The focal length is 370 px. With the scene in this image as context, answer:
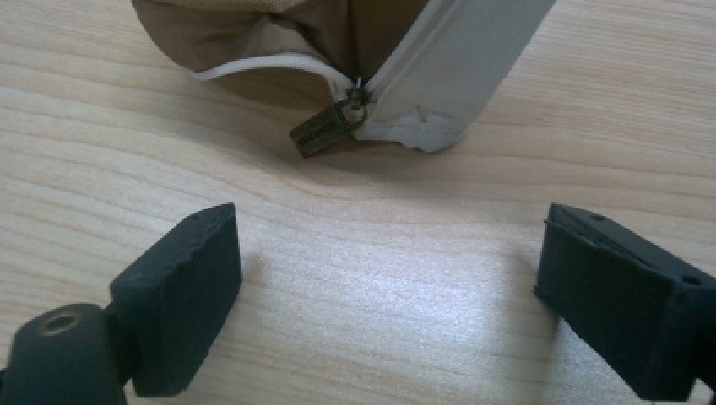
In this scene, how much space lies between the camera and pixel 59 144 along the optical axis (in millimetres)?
126

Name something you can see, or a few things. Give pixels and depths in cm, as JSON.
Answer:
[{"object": "pouch", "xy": [252, 34], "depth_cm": 9.1}]

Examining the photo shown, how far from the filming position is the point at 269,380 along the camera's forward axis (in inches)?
3.61

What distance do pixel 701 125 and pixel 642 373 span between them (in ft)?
0.362

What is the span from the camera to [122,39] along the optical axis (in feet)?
0.493

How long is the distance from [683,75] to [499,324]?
0.123 m

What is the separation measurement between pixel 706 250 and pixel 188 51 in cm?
16.0

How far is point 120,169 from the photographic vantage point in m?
0.121

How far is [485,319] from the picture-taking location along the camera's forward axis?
0.097m

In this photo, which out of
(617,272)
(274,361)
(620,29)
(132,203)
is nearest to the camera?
(617,272)

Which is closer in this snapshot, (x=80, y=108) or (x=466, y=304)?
(x=466, y=304)

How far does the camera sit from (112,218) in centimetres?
11.3

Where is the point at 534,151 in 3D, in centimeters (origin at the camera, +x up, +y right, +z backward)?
(1.7, 5.9, -12.2)

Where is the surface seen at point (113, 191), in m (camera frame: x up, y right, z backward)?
(0.003, -0.078, -0.117)

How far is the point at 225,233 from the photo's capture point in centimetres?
8.1

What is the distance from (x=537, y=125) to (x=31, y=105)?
0.599 feet

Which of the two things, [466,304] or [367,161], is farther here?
[367,161]

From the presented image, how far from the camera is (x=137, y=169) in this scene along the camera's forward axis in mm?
121
